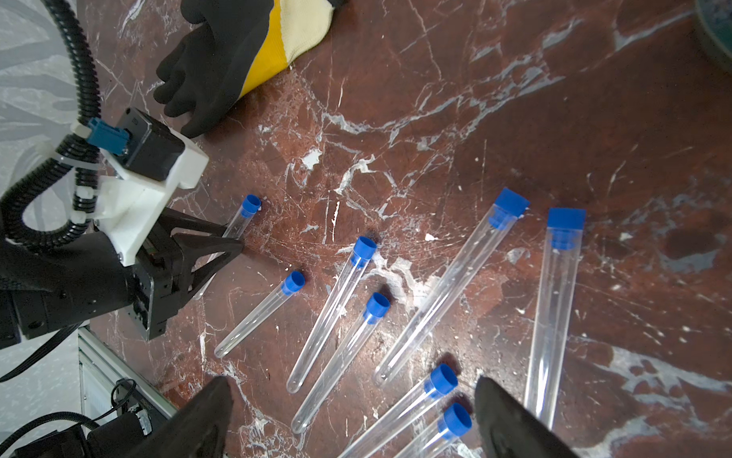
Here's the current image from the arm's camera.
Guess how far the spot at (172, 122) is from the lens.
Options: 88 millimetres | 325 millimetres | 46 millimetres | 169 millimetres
325 millimetres
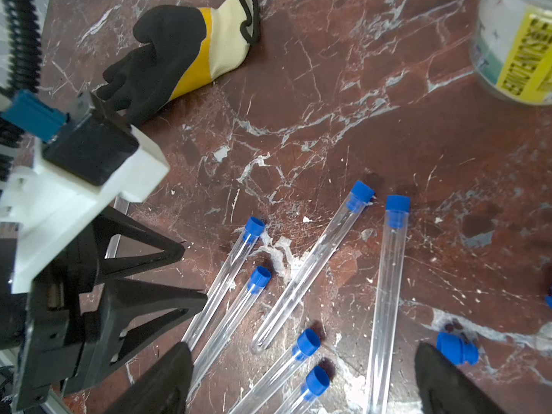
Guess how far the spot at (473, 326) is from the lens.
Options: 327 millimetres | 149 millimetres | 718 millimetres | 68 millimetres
149 millimetres
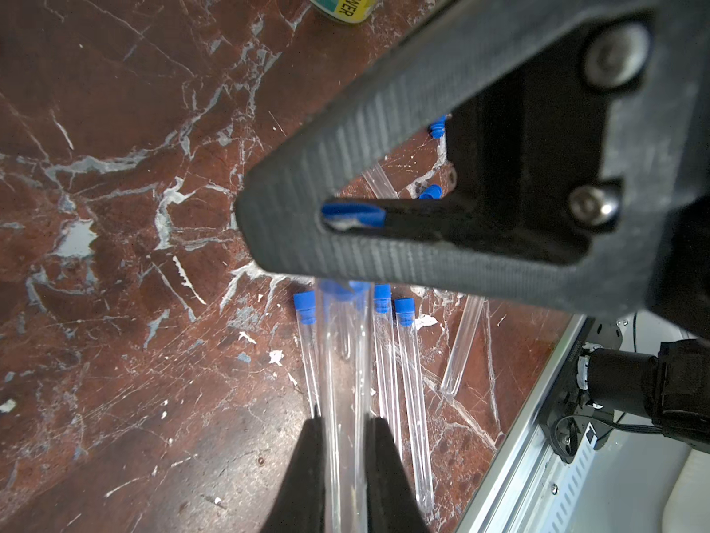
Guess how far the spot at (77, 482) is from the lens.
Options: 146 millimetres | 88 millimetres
146 millimetres
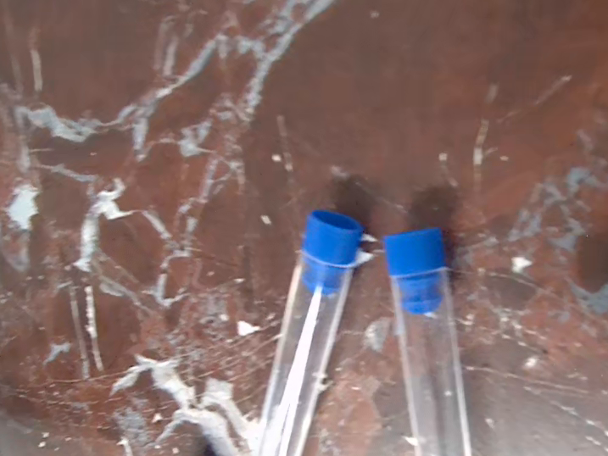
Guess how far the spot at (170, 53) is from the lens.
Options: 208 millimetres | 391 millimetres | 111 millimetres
208 millimetres
